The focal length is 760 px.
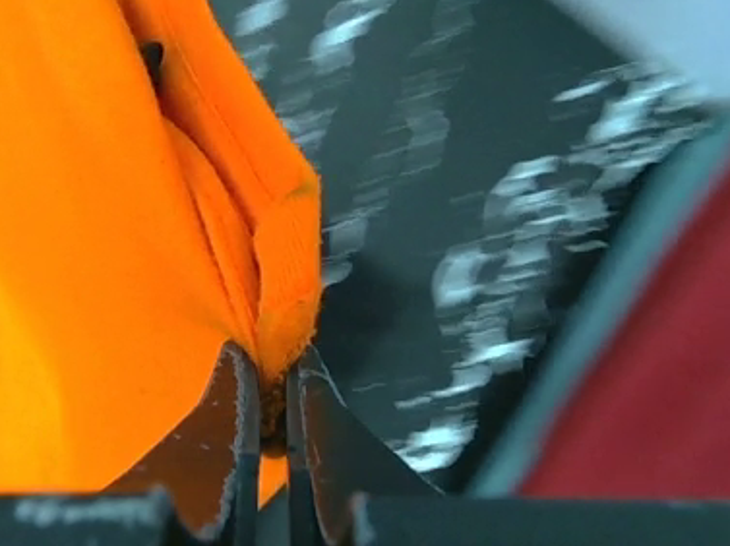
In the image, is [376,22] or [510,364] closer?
[376,22]

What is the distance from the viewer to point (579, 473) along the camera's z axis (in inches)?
12.88

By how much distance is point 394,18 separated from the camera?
32.4 centimetres

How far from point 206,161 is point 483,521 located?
0.131 metres

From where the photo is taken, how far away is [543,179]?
35.1 centimetres

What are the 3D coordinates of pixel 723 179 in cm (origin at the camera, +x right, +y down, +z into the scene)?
(15.5, -4.1, 34.7)

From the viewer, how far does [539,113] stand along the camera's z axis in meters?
0.349

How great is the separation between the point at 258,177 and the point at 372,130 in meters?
0.180

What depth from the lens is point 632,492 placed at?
33.4cm

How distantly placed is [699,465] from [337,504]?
1.034 feet

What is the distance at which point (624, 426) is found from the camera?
0.332 metres

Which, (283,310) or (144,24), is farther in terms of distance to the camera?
(144,24)

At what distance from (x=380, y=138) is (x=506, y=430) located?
5.63 inches

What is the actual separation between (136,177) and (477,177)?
0.210 meters

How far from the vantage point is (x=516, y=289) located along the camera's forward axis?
35.0cm

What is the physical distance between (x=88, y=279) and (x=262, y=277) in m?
0.053

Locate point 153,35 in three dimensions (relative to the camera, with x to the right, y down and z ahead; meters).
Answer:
(-0.047, -0.052, 0.163)

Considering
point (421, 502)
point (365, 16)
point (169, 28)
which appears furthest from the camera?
point (365, 16)

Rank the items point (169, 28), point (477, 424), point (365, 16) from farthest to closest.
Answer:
point (477, 424) > point (365, 16) > point (169, 28)

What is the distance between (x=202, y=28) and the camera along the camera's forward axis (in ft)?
0.529

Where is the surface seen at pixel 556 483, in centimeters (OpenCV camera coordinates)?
(7.8, 8.7, 32.4)

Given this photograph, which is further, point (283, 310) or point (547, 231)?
point (547, 231)

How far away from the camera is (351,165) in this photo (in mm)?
322
